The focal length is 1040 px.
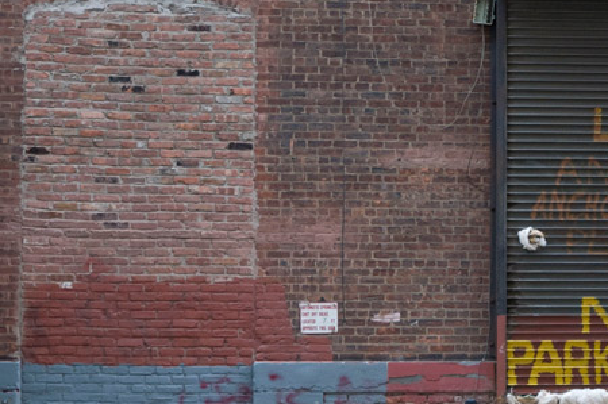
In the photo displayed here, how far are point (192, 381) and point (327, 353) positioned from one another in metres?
1.22

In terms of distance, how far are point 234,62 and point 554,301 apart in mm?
3581

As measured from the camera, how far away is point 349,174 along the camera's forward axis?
30.8ft

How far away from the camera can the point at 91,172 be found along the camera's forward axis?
935 cm

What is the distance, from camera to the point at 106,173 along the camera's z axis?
368 inches

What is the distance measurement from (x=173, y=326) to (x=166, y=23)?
8.86ft

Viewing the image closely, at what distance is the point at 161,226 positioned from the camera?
30.5ft

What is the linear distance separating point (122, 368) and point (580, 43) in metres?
5.01

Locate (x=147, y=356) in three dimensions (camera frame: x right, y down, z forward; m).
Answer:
(-1.38, 1.36, 9.22)

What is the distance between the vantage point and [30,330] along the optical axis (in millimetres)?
9268

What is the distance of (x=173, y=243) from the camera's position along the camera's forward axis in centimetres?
929

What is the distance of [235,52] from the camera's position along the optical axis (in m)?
9.44

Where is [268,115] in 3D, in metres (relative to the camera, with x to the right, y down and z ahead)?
(-0.32, -0.77, 9.39)

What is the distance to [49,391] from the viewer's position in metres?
9.21

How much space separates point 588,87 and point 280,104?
2782 mm

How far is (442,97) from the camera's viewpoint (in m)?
9.41

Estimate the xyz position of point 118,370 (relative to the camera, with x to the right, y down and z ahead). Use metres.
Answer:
(-1.63, 1.49, 9.20)

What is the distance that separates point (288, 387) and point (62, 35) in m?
3.71
